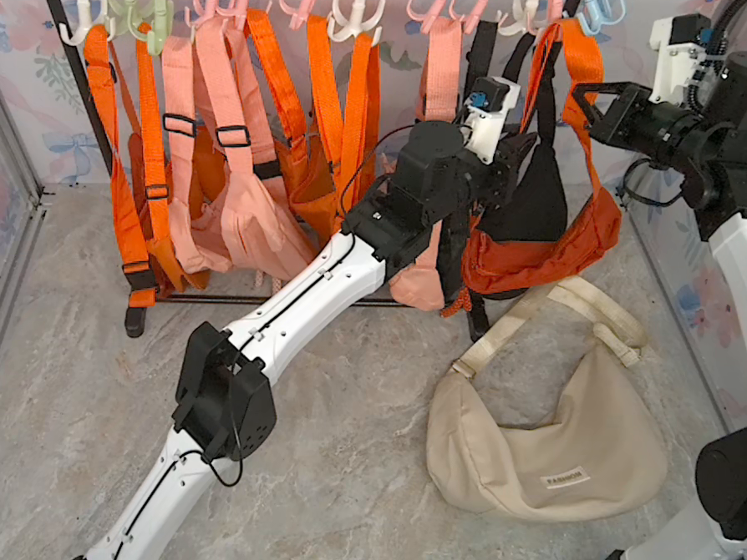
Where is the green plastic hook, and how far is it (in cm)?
(144, 12), 77.8 cm
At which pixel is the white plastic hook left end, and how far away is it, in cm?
(89, 28), 75.6 cm
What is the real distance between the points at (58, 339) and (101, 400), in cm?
14.4
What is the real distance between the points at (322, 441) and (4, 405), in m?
0.486
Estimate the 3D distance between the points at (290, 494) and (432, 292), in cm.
35.1
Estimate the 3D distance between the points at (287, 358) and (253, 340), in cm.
4.0
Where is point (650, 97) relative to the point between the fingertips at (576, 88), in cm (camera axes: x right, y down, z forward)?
3.6, 3.3, -9.2
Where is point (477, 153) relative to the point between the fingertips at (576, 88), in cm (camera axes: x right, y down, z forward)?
-13.0, 8.4, -3.5
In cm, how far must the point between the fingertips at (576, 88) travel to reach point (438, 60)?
17.0
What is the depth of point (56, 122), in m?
1.152
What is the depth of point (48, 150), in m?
1.200
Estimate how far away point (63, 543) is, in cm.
83.0
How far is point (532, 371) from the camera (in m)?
0.990
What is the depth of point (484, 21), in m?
0.747
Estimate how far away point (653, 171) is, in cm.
119.5
